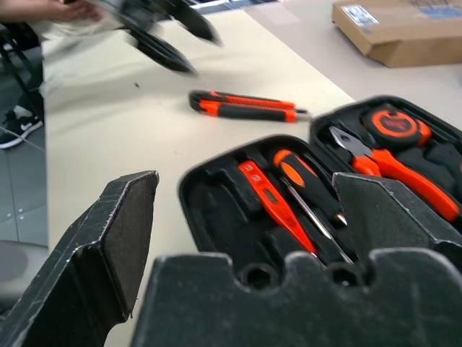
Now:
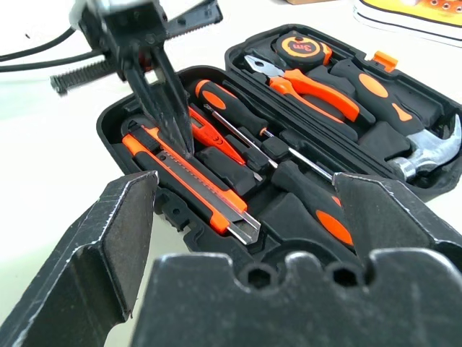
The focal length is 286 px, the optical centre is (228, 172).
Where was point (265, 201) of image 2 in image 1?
hidden
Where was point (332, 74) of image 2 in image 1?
[428, 159]
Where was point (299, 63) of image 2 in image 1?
[390, 142]
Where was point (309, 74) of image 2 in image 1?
[400, 156]
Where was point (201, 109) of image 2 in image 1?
[278, 182]
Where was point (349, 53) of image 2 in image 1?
[452, 136]
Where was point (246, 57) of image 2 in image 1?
[331, 129]
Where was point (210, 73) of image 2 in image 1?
[291, 143]
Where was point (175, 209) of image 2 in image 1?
hidden
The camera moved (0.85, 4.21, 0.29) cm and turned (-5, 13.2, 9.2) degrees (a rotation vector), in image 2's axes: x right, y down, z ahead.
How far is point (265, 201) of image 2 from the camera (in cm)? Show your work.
Match in image 1: hidden, so can't triangulate
Estimated depth: about 22.4 cm
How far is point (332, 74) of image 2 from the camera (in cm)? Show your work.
Match in image 1: (428, 159)
Lens distortion: small
Corrected for the turn = (428, 159) rotated by (5, -13.2, -9.2) degrees = (338, 113)
Parallax in y = 113 - 74 = 39 px
Pixels from centre = 113 - 172 = -59 px
Depth = (focal length * move down - pixels from centre * move ahead) / parallax = (286 * 4.21 - (-59) * 0.29) / 39 = (1204.06 - (-17.11)) / 39 = 1221.17 / 39 = 31.3 cm
